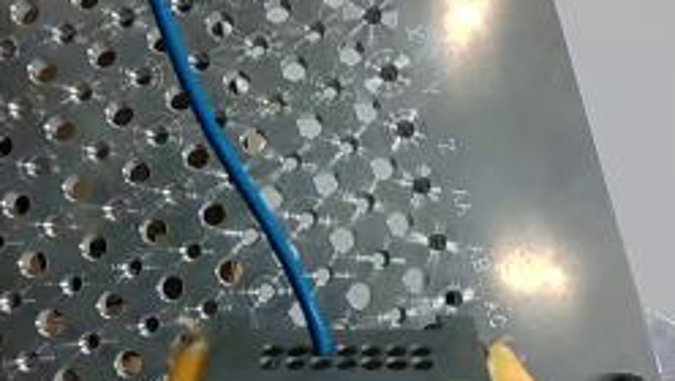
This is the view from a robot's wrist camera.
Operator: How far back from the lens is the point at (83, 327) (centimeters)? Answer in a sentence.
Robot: The point at (83, 327) appears at a camera distance of 26.5 centimeters.
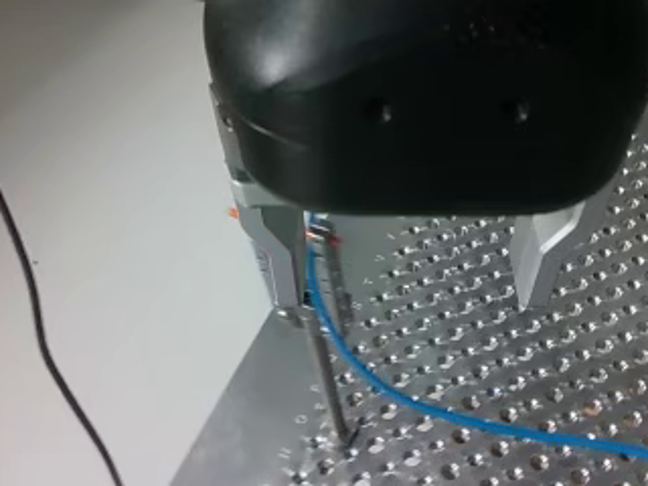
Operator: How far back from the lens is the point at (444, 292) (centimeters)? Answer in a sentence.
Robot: The point at (444, 292) appears at a camera distance of 37.4 centimeters.
